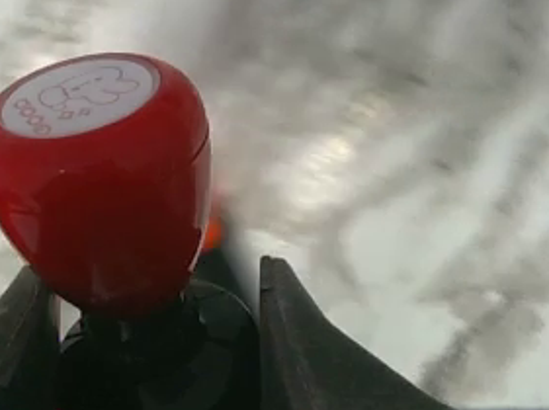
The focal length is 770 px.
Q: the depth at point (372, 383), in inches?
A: ~3.4 in
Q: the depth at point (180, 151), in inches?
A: ~4.3 in
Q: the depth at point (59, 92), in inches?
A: ~4.5 in
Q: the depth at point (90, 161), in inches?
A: ~4.0 in
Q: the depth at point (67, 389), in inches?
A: ~4.6 in
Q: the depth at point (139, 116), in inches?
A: ~4.2 in
